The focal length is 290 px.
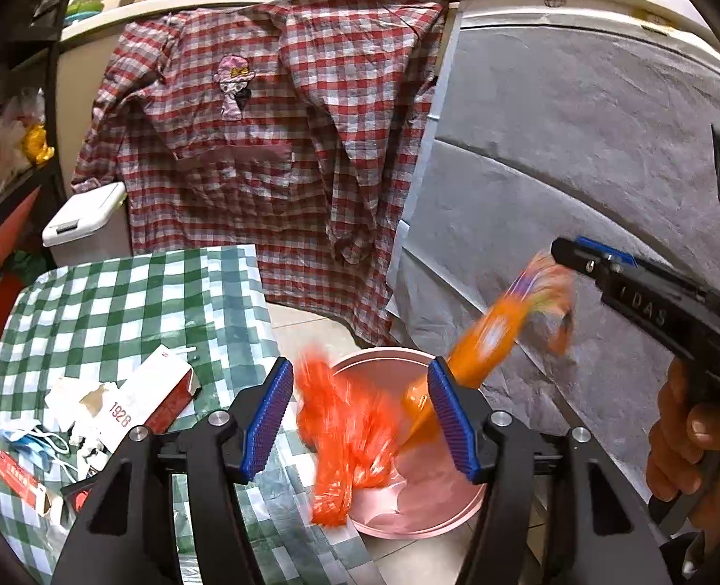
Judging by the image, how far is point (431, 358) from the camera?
38.1 centimetres

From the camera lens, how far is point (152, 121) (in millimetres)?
450

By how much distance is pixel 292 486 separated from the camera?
19.9cm

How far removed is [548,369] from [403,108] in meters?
0.460

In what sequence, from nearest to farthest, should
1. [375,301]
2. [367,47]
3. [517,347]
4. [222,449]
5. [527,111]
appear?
[222,449] < [527,111] < [517,347] < [367,47] < [375,301]

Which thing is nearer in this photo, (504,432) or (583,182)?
(504,432)

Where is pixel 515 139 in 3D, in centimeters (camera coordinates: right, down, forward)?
(18.3, -18.0, 27.2)

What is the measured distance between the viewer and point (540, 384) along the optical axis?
0.948 ft

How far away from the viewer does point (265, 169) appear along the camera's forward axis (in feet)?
1.815

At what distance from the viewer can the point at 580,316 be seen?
236mm

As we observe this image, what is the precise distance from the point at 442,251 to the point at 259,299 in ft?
0.889

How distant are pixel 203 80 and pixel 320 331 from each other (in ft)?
2.288

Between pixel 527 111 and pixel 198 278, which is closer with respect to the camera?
pixel 527 111

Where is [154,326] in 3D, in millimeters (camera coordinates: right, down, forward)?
(-254, 43, 290)

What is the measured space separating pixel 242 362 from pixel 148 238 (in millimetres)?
602

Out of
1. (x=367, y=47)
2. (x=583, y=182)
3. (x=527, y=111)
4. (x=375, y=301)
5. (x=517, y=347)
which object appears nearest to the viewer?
(x=583, y=182)

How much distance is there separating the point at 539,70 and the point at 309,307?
0.730m

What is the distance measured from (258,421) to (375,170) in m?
0.443

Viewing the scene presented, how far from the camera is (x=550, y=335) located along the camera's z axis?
0.892ft

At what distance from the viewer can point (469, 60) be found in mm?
287

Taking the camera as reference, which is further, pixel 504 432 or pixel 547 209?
pixel 547 209

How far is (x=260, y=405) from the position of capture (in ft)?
0.274

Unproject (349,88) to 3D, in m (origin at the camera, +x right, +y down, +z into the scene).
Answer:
(-0.018, -0.337, 0.394)
